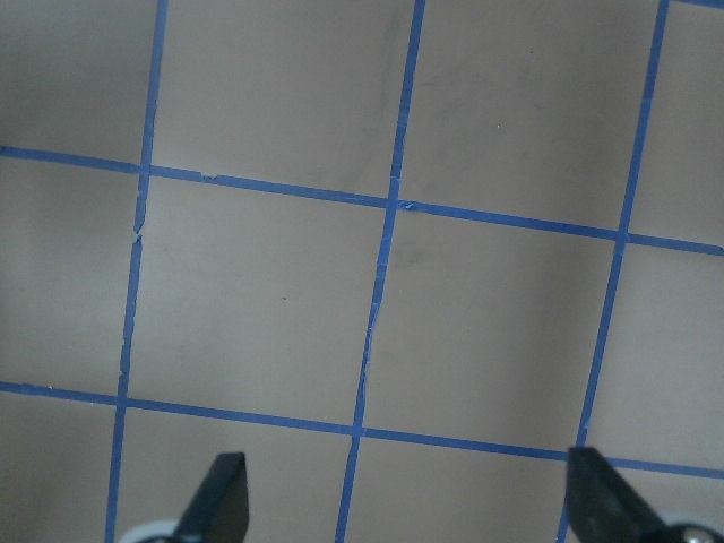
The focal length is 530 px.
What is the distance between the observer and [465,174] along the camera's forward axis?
0.522 metres

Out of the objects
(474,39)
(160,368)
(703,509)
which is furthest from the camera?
(703,509)

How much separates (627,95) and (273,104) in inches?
13.67

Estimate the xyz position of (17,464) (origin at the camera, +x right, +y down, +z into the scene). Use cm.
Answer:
(-36.4, 20.1, 54.8)

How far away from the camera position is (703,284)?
1.781 feet

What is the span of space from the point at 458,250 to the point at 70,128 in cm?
39.7

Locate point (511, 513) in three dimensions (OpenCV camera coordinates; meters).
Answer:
(0.161, 0.261, 0.570)

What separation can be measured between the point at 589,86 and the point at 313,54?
0.271 m

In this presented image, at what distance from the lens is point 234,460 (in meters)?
0.139

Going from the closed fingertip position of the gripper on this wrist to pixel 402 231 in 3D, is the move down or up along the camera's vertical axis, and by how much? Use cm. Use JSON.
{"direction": "up", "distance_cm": 10.0}

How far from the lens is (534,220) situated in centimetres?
53.0

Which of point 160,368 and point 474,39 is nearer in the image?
point 474,39

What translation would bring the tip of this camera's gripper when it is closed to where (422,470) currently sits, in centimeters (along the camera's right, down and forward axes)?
(5.1, 15.2, 40.1)

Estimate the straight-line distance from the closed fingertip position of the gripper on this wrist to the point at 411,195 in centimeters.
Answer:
38.9

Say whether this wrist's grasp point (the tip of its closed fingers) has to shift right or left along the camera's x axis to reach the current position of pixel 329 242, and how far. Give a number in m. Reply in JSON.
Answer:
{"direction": "left", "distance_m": 0.046}

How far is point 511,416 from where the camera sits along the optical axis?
0.556m

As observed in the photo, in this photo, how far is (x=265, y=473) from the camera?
55.7 cm

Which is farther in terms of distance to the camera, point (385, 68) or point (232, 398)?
point (232, 398)

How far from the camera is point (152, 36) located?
0.497 m

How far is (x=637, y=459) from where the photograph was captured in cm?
56.7

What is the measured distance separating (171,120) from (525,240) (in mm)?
369

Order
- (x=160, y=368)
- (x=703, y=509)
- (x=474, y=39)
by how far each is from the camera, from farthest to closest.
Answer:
(x=703, y=509) > (x=160, y=368) > (x=474, y=39)

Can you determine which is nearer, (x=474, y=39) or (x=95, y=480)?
(x=474, y=39)

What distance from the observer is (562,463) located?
565mm

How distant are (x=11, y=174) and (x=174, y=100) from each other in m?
0.176

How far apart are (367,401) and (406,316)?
99 millimetres

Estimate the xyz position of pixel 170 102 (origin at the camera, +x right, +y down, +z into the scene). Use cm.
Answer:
(-18.6, -16.5, 50.5)
